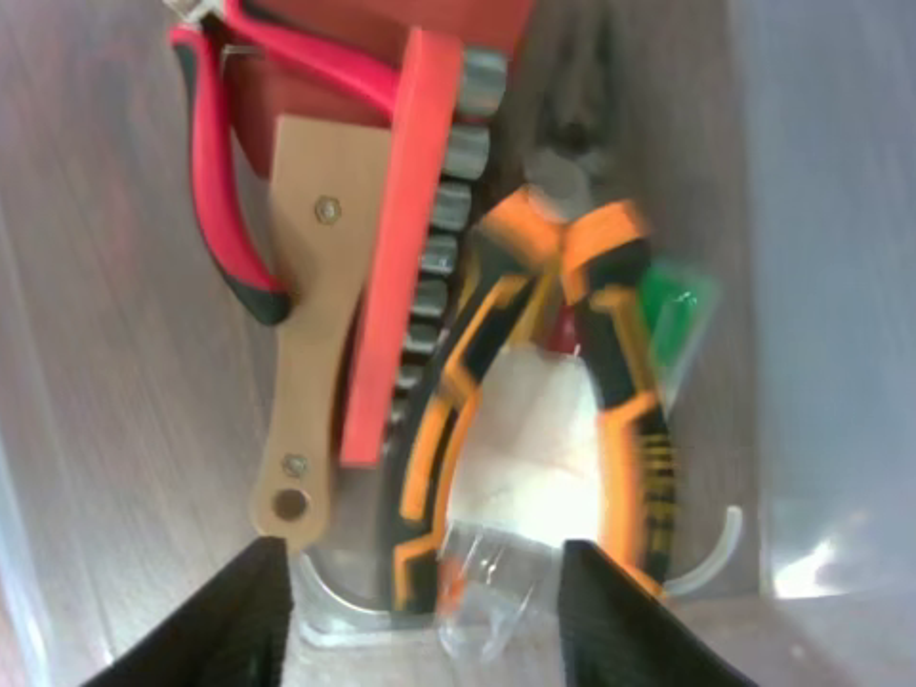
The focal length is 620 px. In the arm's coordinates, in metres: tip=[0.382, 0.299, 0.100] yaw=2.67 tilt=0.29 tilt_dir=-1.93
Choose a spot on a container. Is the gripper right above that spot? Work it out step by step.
Container: at (831, 113)
Where the gripper would land: (426, 438)
Gap right in the image: about 0.120 m
Gap up in the image: about 0.090 m
Image right, in the arm's axes = (cos(yaw), sin(yaw)) = (cos(2.67), sin(2.67)) = (-0.891, 0.454)
Image up, in the arm's axes = (-sin(yaw), cos(yaw)) = (-0.454, -0.891)
Move = gap right * image right + gap up * image up = 0.120 * (-0.891, 0.454) + 0.090 * (-0.454, -0.891) = (-0.148, -0.026) m
New position = tip + move = (0.382, 0.299) + (-0.148, -0.026) = (0.234, 0.273) m
Distance to move = sqrt((-0.148)^2 + (-0.026)^2) = 0.150 m
Lined up (within 0.02 m)? 0.150 >= 0.02, so no
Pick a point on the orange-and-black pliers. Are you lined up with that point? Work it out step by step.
Orange-and-black pliers: at (598, 247)
Where the gripper would land: (426, 438)
Gap right in the image: about 0.043 m
Gap up in the image: about 0.050 m
Image right, in the arm's axes = (cos(yaw), sin(yaw)) = (cos(2.67), sin(2.67)) = (-0.891, 0.454)
Image up, in the arm's axes = (-sin(yaw), cos(yaw)) = (-0.454, -0.891)
Move = gap right * image right + gap up * image up = 0.043 * (-0.891, 0.454) + 0.050 * (-0.454, -0.891) = (-0.061, -0.025) m
New position = tip + move = (0.382, 0.299) + (-0.061, -0.025) = (0.321, 0.274) m
Distance to move = sqrt((-0.061)^2 + (-0.025)^2) = 0.066 m
Lined up (within 0.02 m)? 0.066 >= 0.02, so no
